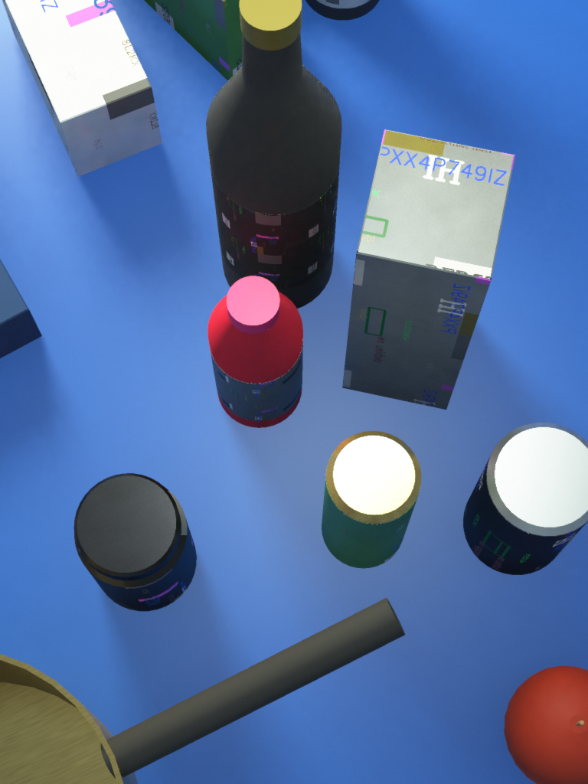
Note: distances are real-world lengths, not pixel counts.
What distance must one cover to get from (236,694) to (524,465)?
0.204 m

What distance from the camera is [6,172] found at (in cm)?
96.0

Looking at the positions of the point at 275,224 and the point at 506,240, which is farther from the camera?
the point at 506,240

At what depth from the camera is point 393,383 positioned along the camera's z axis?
879 millimetres

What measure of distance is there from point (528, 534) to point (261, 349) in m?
0.184

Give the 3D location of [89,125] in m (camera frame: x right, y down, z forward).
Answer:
(-0.135, -0.177, 0.904)

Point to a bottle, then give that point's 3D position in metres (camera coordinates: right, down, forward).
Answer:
[276,158], at (-0.010, -0.126, 0.736)

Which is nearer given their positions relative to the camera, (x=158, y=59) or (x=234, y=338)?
(x=234, y=338)

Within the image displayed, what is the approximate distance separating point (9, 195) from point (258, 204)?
25.6 cm

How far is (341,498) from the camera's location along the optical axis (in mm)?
747

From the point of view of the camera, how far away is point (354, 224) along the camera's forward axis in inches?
37.28

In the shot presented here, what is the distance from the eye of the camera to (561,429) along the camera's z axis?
2.535 ft

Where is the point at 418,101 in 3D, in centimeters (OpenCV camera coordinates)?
(8.9, -20.8, 97.8)

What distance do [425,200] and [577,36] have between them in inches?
13.90

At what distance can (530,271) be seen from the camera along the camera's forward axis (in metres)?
0.936

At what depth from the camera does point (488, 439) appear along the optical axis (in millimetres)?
898

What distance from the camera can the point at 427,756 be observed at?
833 millimetres

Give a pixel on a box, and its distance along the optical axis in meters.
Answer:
[86,78], 0.896 meters

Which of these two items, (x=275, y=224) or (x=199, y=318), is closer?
(x=275, y=224)
